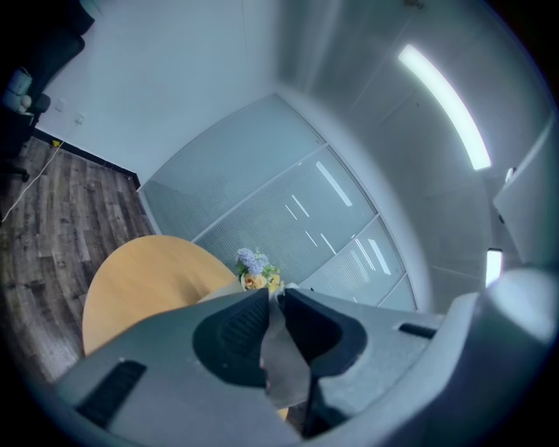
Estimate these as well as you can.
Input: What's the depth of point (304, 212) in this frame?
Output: 1.39 meters
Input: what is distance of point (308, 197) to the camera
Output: 1.41 meters
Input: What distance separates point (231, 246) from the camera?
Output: 1.33 meters
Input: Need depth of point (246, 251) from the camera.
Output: 0.40 meters
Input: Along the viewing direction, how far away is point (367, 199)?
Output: 1.47 meters
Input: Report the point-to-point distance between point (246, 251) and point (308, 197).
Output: 1.15 meters
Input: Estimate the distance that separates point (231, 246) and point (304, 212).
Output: 0.85 meters
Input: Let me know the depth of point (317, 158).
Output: 1.44 meters
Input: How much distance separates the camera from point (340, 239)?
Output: 1.41 meters
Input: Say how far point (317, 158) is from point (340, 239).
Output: 0.98 meters
